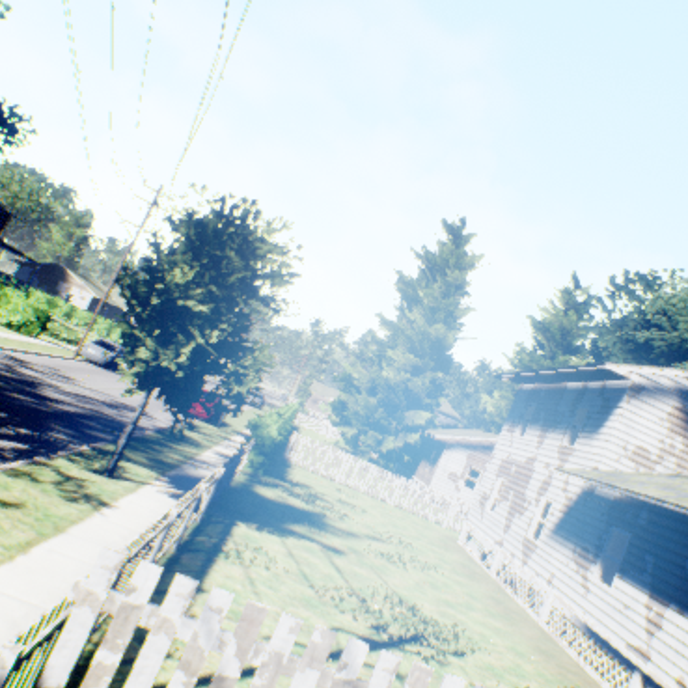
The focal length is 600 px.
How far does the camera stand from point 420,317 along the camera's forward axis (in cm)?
4770

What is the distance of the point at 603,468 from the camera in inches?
691

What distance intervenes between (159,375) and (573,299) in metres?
40.2

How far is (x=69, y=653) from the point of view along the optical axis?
4.72 m

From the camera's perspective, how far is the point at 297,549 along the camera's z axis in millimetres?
15047

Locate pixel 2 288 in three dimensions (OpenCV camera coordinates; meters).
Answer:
(-21.54, -3.49, 41.91)

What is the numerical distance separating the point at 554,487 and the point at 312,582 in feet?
34.9

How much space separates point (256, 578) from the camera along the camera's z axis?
38.4ft

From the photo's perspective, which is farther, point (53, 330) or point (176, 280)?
point (53, 330)

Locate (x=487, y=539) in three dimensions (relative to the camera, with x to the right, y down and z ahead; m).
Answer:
(5.92, 7.97, 23.39)

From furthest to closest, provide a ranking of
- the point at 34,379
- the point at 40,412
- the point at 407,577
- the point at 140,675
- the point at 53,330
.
1. the point at 53,330
2. the point at 34,379
3. the point at 40,412
4. the point at 407,577
5. the point at 140,675

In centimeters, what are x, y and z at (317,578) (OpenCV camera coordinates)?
(-49, 521, 1322)

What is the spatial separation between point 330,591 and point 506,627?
19.2ft

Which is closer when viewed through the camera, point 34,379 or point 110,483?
point 110,483

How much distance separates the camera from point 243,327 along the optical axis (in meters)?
15.0

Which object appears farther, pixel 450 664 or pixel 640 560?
pixel 640 560

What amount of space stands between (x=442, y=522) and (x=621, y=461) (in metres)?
16.8

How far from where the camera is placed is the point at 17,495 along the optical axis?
11.0m

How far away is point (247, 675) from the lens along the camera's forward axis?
7.84 metres

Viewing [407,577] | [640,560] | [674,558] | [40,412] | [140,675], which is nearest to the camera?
[140,675]

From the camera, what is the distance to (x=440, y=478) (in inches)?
1589

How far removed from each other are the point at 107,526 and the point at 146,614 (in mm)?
6938

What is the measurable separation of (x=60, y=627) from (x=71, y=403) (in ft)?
62.0
